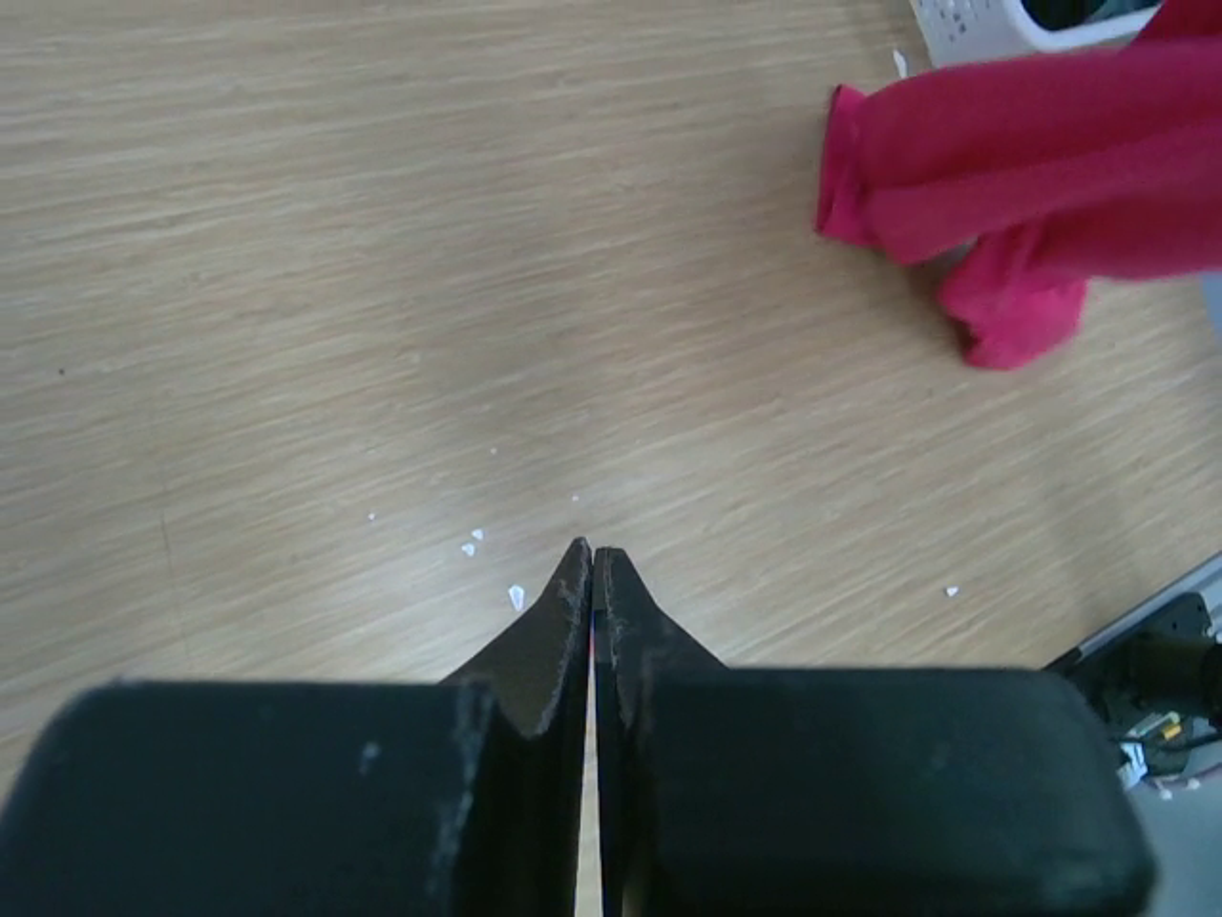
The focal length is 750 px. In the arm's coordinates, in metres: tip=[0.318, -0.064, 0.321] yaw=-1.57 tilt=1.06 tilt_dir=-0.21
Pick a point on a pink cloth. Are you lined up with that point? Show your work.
Pink cloth: pixel (1075, 163)
Where the gripper would land if lowered straight down: (414, 567)
Gap right in the image ≈ 0.331 m
Gap up in the image ≈ 0.221 m
Image right, in the arm's axes = (cos(yaw), sin(yaw)) = (cos(-1.57), sin(-1.57)) = (0.001, -1.000)
Image up, in the arm's axes = (-sin(yaw), cos(yaw)) = (1.000, 0.001)
Move = gap right × image right + gap up × image up = 0.331 × (0.001, -1.000) + 0.221 × (1.000, 0.001) = (0.221, -0.331) m
Goal = tip + move = (0.318, -0.064) + (0.221, -0.331) = (0.539, -0.395) m
Length of the move = √(0.221² + (-0.331)²) = 0.398 m
Lined up (within 0.02 m)? 0.398 ≥ 0.02, so no
